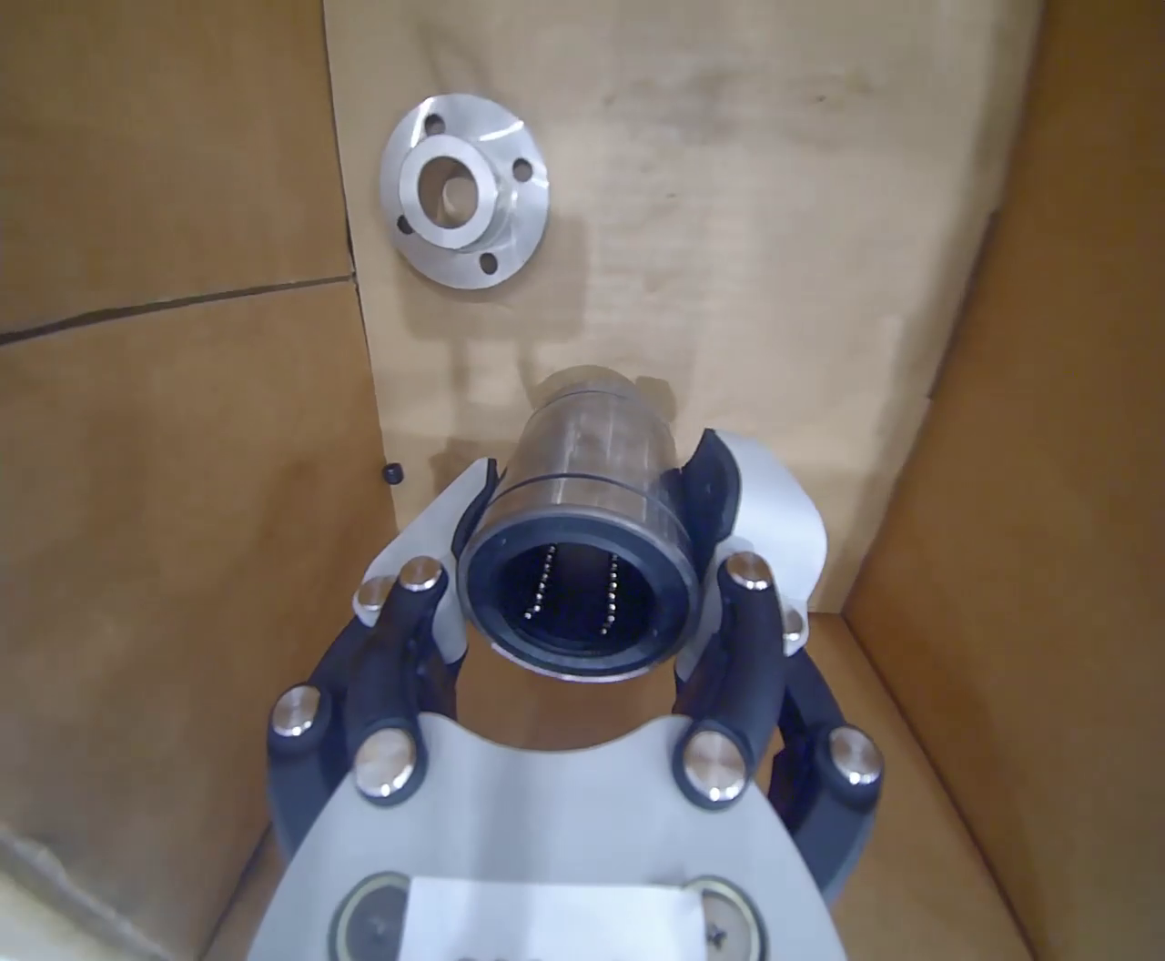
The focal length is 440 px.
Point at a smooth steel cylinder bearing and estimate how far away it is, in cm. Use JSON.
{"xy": [535, 575], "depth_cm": 10.9}
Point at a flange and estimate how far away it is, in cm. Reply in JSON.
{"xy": [462, 171], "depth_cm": 13.1}
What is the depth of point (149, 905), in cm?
8.7
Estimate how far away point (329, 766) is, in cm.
6.6
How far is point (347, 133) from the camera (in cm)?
13.7
